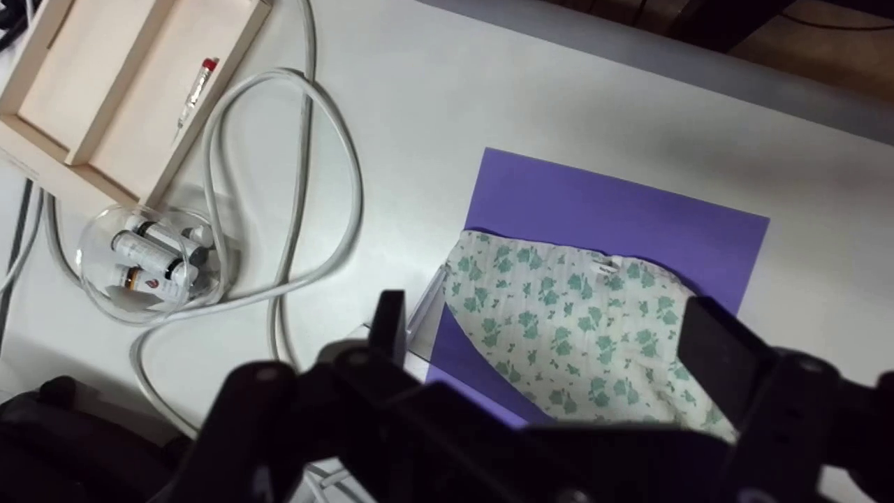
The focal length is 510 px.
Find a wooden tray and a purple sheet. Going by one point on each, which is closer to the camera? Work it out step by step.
Wooden tray: pixel (119, 91), depth ≈ 52.7 cm
Purple sheet: pixel (614, 202), depth ≈ 46.8 cm
Depths: 46.8 < 52.7
Closer to the camera: purple sheet
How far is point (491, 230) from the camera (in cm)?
48.9
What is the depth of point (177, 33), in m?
0.52
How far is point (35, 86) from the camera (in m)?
0.54
